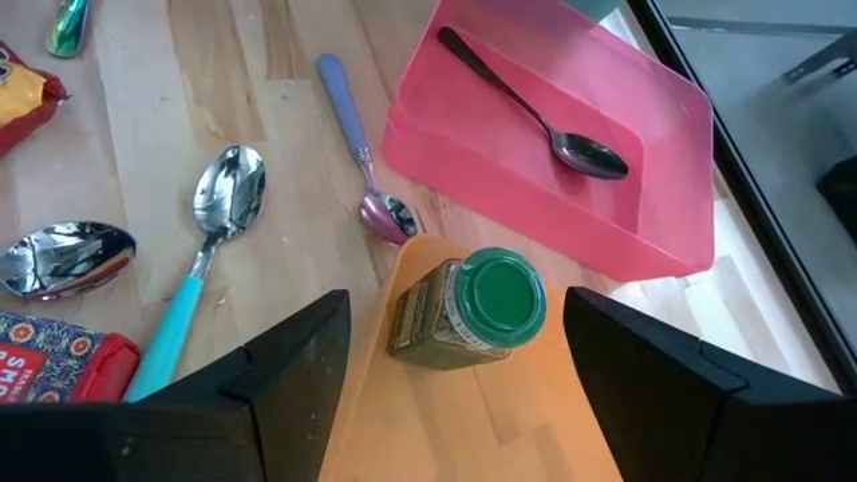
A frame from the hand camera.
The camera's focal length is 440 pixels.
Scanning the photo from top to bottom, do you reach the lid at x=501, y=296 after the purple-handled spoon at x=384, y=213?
Yes
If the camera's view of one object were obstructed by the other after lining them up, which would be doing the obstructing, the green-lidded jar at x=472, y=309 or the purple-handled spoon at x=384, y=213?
The green-lidded jar
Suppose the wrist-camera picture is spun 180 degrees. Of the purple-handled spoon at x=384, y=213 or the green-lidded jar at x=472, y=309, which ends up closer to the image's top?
The green-lidded jar
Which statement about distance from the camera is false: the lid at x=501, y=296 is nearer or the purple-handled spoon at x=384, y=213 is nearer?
The purple-handled spoon is nearer
